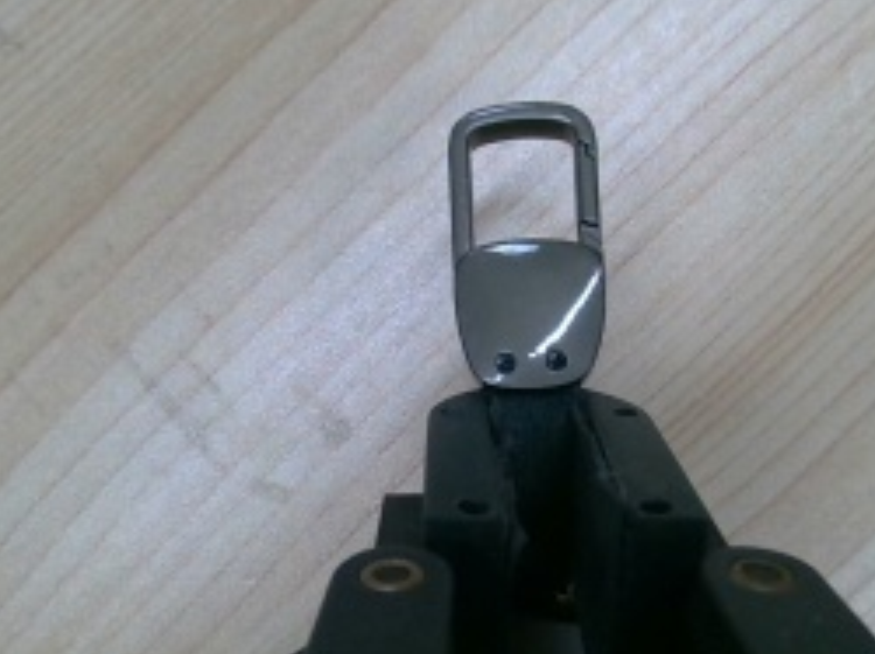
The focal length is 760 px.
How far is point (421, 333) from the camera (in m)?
0.137
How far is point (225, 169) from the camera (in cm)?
13.8
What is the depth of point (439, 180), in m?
0.136
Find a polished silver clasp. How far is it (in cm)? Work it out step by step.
Pixel: (530, 281)
Edge pixels: (519, 106), (535, 386)
Apparent size = sqrt((535 - 519)**2 + (386 - 106)**2) = 280 px
True size ~ 3.6 cm
Distance from the camera = focal length * true size / apparent size = 760 * 3.6 / 280 = 9.8 cm
